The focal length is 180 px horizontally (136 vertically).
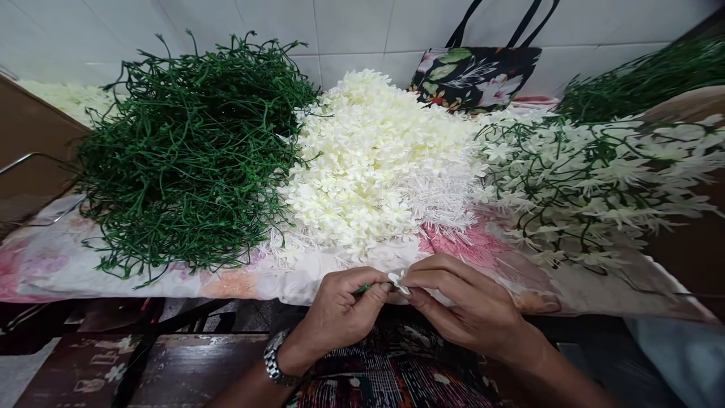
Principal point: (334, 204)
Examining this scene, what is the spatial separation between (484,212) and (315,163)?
27.4 cm

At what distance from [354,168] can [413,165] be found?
0.079 metres

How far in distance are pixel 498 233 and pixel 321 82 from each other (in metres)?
0.577

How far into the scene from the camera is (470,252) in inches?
9.46

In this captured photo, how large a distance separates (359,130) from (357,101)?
124 millimetres

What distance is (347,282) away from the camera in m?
0.164

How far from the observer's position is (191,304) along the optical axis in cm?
97.8

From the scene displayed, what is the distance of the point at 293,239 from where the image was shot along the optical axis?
253 mm

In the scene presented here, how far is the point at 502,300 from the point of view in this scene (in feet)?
0.429

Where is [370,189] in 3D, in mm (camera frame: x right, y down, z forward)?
(51, -28, 252)

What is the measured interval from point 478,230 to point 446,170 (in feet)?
0.415

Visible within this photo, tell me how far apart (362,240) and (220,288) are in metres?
0.198

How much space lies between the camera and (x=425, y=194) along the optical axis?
0.239 m

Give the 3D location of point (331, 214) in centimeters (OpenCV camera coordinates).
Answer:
(-0.4, 1.7, 23.1)

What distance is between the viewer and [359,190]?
0.261m

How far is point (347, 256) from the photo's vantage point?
9.43 inches

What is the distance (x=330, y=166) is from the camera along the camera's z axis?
0.832ft

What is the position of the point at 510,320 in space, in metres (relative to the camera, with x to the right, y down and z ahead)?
(0.119, 0.104, 0.122)

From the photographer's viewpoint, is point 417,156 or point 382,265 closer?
point 382,265

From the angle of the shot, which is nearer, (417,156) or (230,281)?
(230,281)
